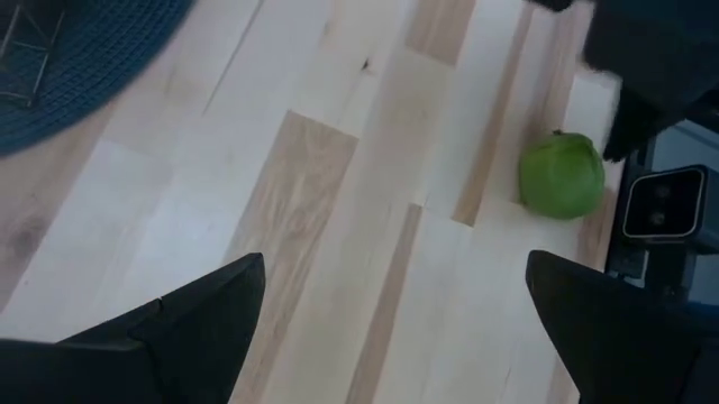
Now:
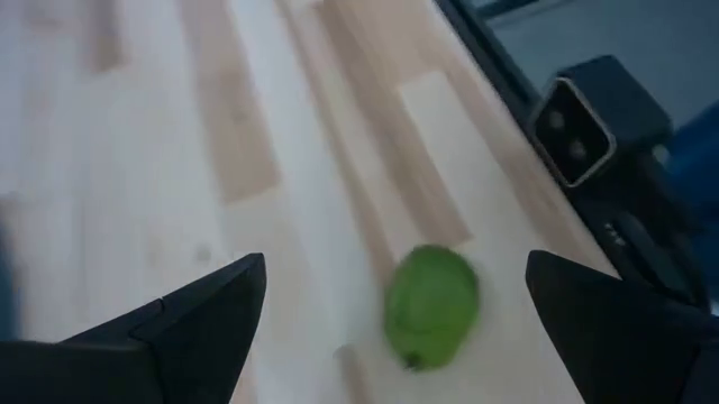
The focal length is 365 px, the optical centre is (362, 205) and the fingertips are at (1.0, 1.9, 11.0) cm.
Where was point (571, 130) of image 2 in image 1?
[664, 206]
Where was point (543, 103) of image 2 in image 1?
[657, 176]
